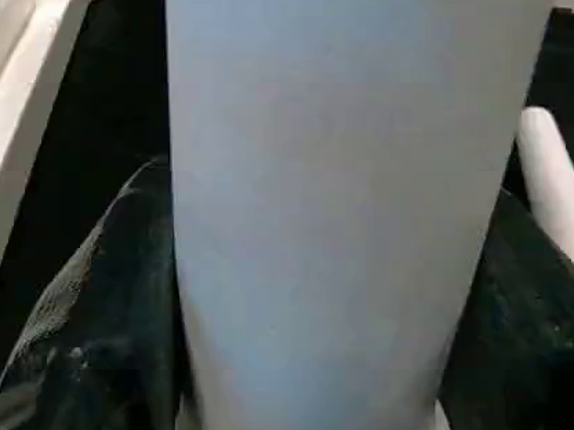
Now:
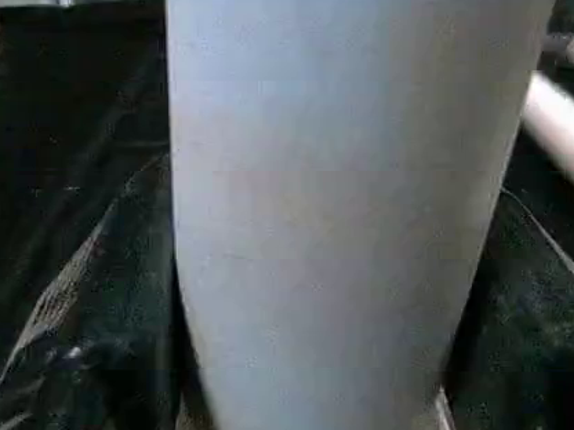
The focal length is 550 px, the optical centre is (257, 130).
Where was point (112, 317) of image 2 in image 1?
on the gripper
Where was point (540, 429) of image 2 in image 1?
on the gripper
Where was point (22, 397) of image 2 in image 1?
on the gripper
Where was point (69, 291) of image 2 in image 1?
on the gripper
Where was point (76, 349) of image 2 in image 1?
on the gripper
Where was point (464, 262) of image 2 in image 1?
on the gripper
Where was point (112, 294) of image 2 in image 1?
on the gripper
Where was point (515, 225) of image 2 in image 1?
on the gripper
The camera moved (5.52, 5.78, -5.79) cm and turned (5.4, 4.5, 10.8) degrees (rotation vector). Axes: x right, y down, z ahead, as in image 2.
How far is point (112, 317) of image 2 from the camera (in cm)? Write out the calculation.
Match in image 1: it moves with the camera, so can't triangulate
Depth ≈ 6.0 cm
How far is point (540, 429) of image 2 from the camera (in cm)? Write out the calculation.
Match in image 1: it moves with the camera, so can't triangulate
Depth ≈ 6.2 cm
